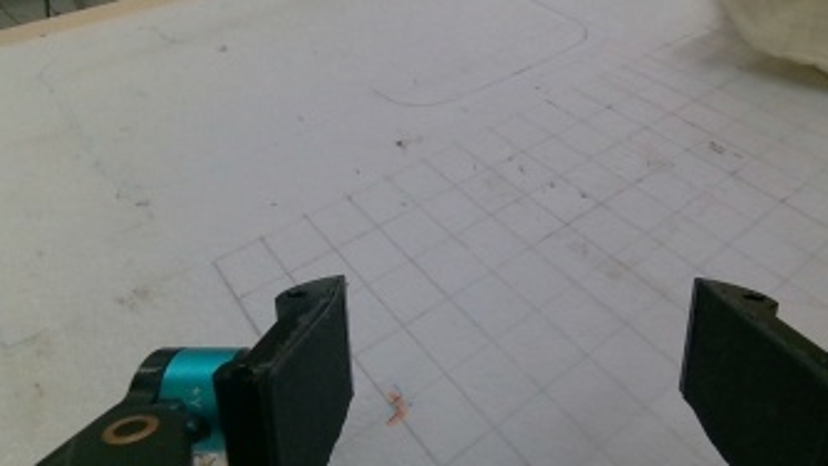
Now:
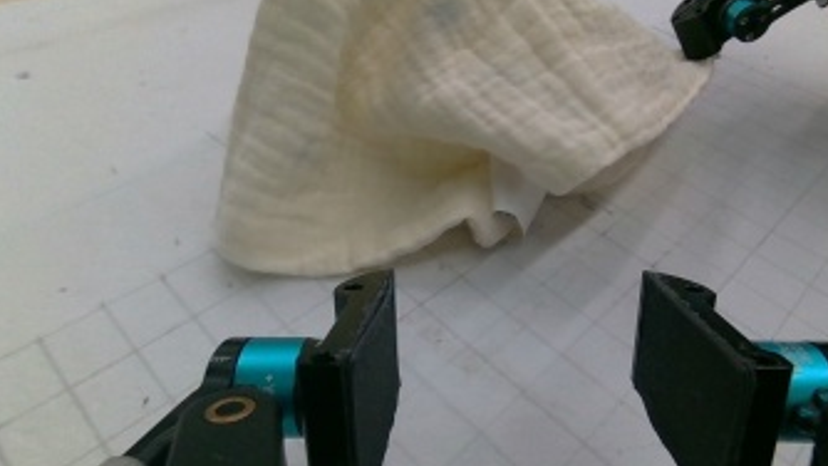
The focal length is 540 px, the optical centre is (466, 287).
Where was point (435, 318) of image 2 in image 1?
[580, 235]
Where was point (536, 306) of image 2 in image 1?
[672, 229]
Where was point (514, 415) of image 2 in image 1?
[656, 312]
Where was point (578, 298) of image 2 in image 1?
[711, 224]
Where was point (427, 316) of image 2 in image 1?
[573, 233]
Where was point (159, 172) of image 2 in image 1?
[337, 119]
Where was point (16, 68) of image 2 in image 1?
[216, 42]
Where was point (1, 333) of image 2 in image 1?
[233, 233]
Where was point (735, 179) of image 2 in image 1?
out of view
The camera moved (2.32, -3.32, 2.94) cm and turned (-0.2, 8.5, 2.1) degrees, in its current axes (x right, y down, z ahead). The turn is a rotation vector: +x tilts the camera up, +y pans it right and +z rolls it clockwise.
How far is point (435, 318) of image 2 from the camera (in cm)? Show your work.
In image 1: (580, 235)
Lens distortion: small
Corrected for the turn = (580, 235) rotated by (0.2, -8.5, -2.1) degrees = (496, 232)
Disparity in y = 232 − 318 = -86 px
Pixels from centre = 232 − 287 = -55 px
Depth = (focal length × move down − pixels from centre × move ahead) ÷ disparity = (540 × (-3.32) − (-55) × 2.94) ÷ (-86) = (-1792.8 − (-161.7)) ÷ (-86) = -1631.1 ÷ (-86) = 19.0 cm
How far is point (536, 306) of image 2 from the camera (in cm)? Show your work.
In image 1: (672, 229)
Lens distortion: small
Corrected for the turn = (672, 229) rotated by (0.2, -8.5, -2.1) degrees = (582, 224)
Disparity in y = 224 − 306 = -82 px
Pixels from centre = 224 − 287 = -63 px
Depth = (focal length × move down − pixels from centre × move ahead) ÷ disparity = (540 × (-3.32) − (-63) × 2.94) ÷ (-82) = (-1792.8 − (-185.22)) ÷ (-82) = -1607.58 ÷ (-82) = 19.6 cm
